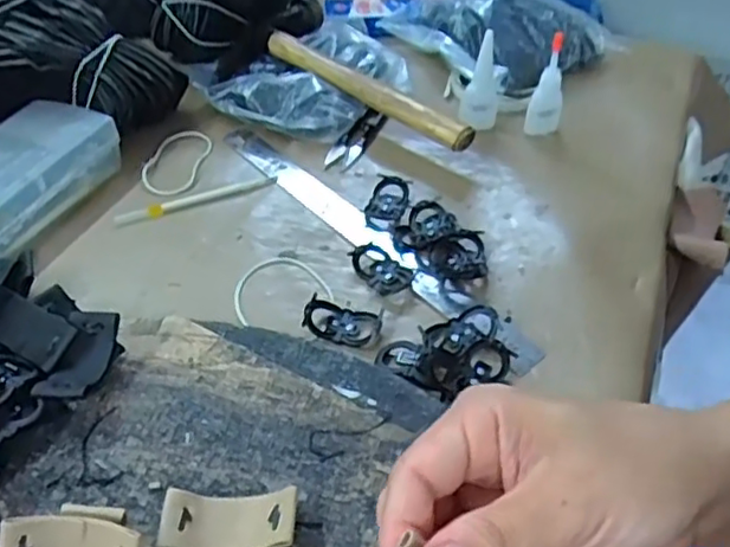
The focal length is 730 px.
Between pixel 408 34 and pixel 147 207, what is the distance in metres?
0.289

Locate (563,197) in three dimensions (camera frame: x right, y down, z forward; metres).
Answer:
(0.146, -0.056, 0.527)

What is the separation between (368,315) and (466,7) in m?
0.312

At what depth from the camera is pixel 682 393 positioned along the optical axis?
3.642 feet

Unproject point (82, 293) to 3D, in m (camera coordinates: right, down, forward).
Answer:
(-0.179, 0.012, 0.469)

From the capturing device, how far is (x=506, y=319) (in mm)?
457

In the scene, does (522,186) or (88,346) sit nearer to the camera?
(88,346)

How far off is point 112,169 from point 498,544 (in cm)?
41.9

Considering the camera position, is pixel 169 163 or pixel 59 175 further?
pixel 169 163

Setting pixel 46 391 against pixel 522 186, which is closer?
pixel 46 391

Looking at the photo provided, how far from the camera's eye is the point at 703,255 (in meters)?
0.523

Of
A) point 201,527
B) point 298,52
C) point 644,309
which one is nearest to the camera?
point 201,527

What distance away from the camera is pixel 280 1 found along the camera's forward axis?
1.992 feet

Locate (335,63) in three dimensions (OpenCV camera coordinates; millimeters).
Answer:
(-23, -166, 572)

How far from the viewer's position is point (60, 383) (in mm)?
364

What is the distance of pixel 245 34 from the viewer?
0.597 metres

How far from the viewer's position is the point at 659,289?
1.576 ft

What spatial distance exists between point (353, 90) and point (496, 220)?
15.7 centimetres

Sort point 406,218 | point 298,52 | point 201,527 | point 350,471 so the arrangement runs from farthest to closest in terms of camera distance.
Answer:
point 298,52, point 406,218, point 350,471, point 201,527

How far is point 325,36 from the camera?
0.621m

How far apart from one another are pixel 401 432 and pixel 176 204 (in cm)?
24.4

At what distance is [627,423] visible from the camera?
0.240 metres

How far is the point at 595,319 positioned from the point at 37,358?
0.322 m
